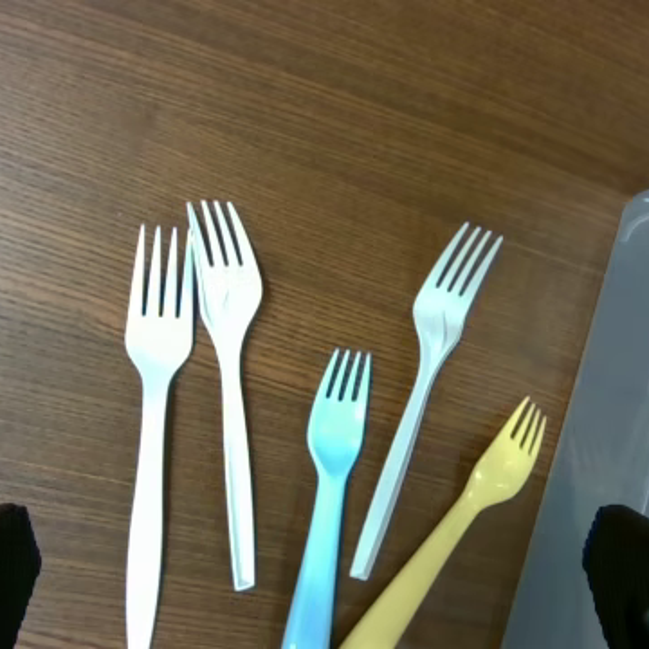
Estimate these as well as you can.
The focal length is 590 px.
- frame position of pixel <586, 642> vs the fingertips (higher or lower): lower
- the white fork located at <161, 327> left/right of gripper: left
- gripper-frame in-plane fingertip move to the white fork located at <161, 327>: left by 0.064 m / down by 0.035 m
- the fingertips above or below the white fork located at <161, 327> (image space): below
